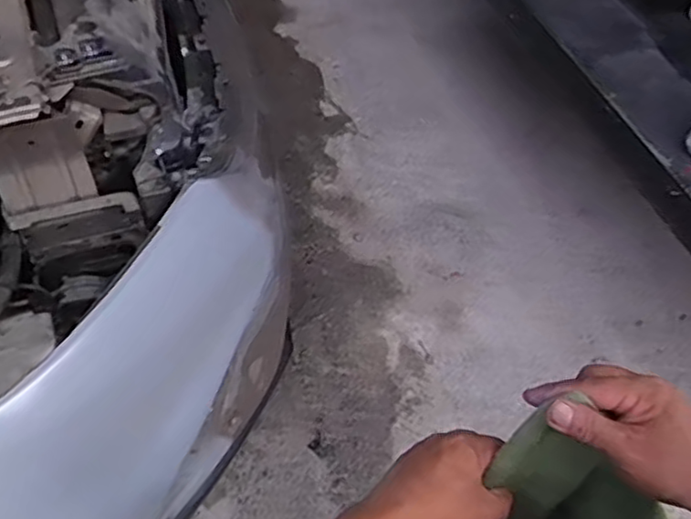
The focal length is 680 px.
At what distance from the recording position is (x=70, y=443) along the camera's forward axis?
0.80m

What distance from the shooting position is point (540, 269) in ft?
5.57

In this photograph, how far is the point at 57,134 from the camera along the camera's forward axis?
0.84 metres

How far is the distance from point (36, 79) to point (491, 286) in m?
1.18

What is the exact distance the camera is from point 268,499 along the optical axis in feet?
4.53

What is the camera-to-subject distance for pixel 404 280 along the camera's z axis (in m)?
1.65

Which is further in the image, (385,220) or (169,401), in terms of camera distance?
(385,220)

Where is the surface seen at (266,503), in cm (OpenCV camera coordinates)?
(-15.8, 49.0, 137.7)

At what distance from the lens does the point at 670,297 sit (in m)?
1.68

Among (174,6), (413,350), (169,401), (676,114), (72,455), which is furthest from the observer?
(413,350)

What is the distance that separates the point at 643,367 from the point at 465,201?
1.940 feet

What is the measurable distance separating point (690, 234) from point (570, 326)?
393mm

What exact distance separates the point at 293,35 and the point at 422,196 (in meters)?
0.65

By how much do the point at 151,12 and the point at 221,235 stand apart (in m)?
0.33

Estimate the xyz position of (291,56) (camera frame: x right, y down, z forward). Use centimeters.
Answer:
(-15.5, -58.3, 196.1)

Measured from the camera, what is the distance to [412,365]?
1.55 m

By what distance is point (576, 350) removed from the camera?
160.3 cm

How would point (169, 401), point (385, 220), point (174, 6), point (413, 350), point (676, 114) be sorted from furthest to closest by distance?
point (385, 220) → point (413, 350) → point (676, 114) → point (174, 6) → point (169, 401)

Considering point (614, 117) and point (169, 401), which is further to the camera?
point (614, 117)

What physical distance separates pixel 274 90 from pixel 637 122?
935mm

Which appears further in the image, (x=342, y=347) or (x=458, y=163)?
(x=458, y=163)

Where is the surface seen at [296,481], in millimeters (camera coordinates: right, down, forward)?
(-101, 454, 1402)

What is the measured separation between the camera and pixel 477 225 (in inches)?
69.10
